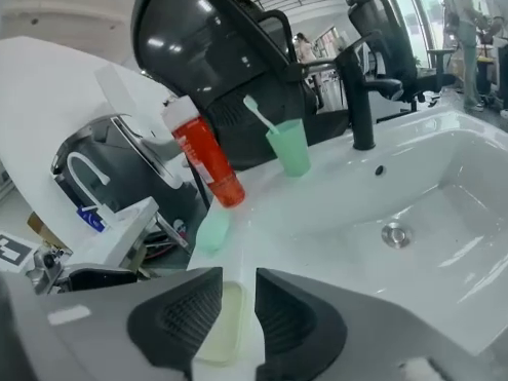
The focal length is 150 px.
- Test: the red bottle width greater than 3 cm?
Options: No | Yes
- Yes
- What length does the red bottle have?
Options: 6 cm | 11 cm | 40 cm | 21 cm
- 21 cm
